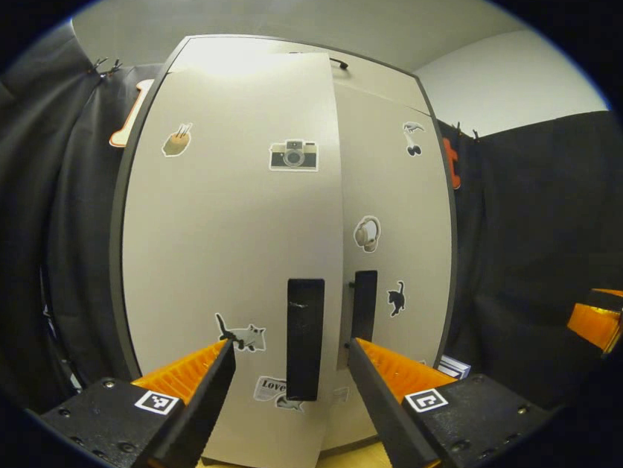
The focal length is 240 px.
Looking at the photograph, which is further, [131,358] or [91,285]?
[91,285]

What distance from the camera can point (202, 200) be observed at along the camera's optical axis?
8.30 inches

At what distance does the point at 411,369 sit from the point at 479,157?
51.42 inches

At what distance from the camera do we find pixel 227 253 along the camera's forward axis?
0.206 metres

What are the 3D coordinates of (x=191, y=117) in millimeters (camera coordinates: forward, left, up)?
(223, 137, 158)

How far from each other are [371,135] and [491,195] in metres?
0.962

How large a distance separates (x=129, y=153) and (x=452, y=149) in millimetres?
1174

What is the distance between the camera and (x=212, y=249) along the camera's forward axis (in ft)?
0.678

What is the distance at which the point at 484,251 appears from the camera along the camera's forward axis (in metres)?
0.909

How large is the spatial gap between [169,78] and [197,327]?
38.8 centimetres

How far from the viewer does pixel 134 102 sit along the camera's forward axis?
18.56 inches

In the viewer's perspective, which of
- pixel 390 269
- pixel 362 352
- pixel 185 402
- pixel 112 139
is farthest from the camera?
pixel 112 139

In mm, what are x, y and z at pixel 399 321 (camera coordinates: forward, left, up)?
(329, -139, -152)

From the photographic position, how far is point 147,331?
0.196 m

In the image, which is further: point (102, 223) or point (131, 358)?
point (102, 223)

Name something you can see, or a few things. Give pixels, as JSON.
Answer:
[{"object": "black bar handle", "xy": [305, 339]}]

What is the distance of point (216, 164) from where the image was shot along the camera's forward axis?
21.4 cm

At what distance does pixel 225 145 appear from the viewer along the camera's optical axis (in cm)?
21.6
